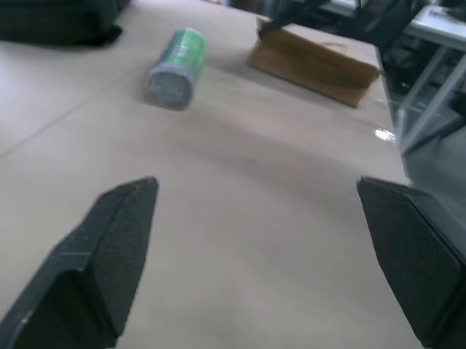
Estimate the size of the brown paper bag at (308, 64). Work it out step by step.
Actual size ≈ 16.7 cm
Endpoints: (256, 43), (368, 88)
Apparent size = √((368 − 256)² + (88 − 43)²) = 121 px
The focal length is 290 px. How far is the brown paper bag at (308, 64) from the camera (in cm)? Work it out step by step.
Distance from the camera = focal length × actual size / apparent size = 290 × 16.7 / 121 = 40.0 cm
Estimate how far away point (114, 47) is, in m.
0.372
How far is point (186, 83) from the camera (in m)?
0.266
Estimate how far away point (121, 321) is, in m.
0.068
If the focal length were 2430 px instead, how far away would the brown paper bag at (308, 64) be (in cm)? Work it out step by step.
Distance from the camera = focal length × actual size / apparent size = 2430 × 16.7 / 121 = 335.4 cm
